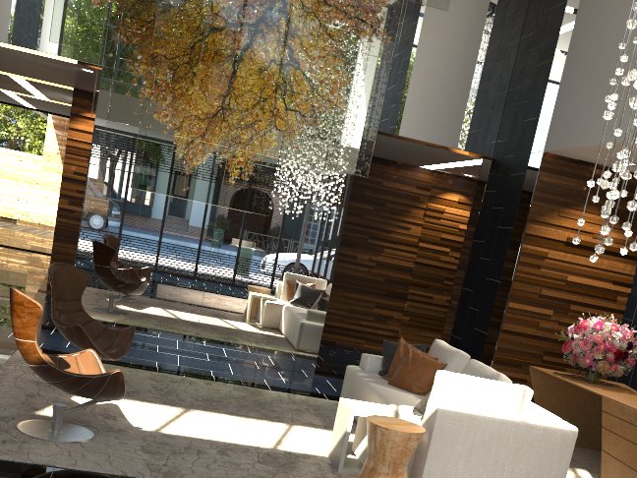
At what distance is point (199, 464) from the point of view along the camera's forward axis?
17.6 ft

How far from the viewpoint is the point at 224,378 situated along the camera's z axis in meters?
8.46

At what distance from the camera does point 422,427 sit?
5.44m

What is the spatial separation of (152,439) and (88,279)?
215cm

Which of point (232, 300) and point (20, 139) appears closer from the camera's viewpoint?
point (232, 300)

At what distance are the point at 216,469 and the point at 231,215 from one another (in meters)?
4.50

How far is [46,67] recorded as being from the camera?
10.3 m

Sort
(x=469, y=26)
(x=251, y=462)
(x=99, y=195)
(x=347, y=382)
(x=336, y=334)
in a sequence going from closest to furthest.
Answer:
(x=251, y=462) < (x=347, y=382) < (x=99, y=195) < (x=469, y=26) < (x=336, y=334)

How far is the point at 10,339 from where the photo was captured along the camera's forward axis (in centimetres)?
827

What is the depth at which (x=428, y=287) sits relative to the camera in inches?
510

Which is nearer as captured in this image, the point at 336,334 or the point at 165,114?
the point at 165,114

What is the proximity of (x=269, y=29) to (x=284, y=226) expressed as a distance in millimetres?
2094

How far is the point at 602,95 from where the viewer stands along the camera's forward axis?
7.67m

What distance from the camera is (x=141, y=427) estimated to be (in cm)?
598

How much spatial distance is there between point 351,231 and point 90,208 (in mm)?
4517

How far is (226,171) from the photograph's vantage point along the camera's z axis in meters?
8.53

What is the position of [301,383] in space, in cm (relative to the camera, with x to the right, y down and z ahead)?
(-19, 154, 902)

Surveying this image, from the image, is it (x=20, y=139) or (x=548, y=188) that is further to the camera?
(x=20, y=139)

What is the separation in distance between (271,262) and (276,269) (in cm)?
10

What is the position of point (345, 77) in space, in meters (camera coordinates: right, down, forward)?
(0.26, -1.53, 8.69)

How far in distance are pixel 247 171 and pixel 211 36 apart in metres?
1.26

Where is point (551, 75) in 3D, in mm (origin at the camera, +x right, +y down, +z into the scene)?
(2314, -1582, 8839)

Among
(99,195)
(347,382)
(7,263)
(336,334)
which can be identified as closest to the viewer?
(347,382)
